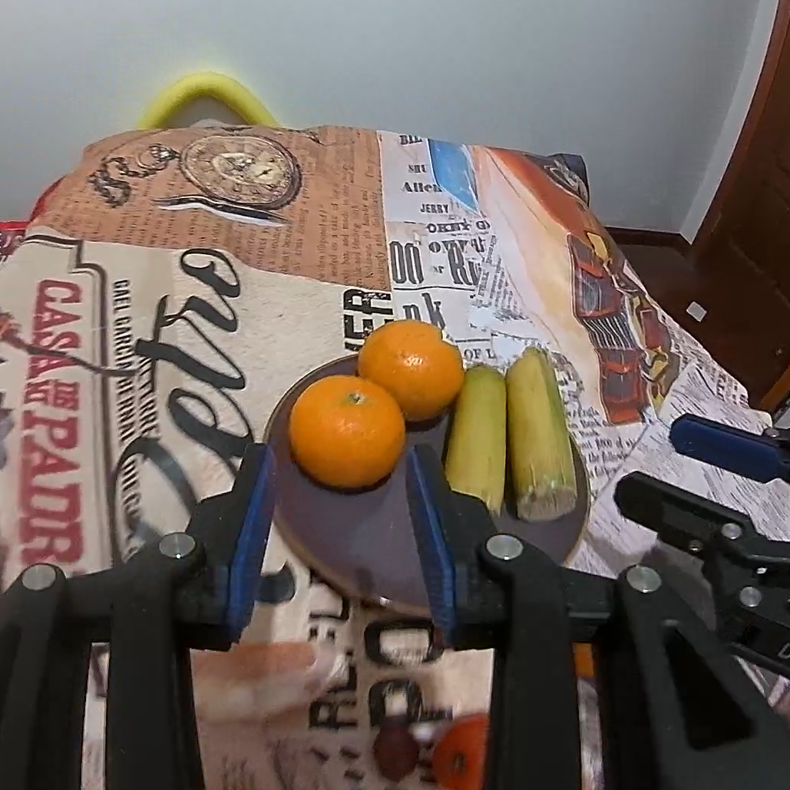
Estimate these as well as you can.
Q1. i wonder if the tangerine at x=345, y=425 is wider than 1 in
Write 1 for yes and 0 for no.
A1. 1

